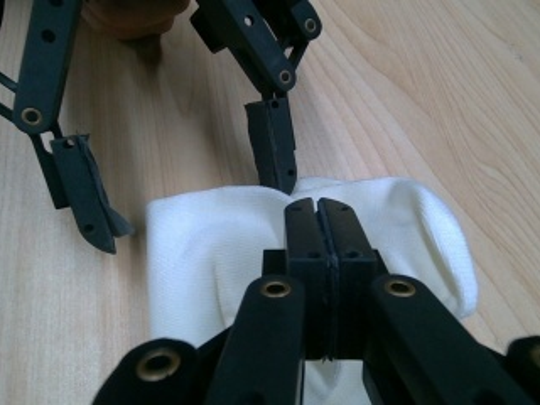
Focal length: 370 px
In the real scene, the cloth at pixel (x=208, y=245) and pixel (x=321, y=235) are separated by 4 cm, point to point.
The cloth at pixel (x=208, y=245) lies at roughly 10 cm from the camera.
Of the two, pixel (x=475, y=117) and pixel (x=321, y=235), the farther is pixel (x=475, y=117).
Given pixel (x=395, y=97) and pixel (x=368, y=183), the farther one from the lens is pixel (x=395, y=97).
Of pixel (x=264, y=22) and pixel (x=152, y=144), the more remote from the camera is pixel (x=152, y=144).
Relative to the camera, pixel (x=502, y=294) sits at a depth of 16 cm.
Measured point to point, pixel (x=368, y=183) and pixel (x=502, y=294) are 9 cm apart.
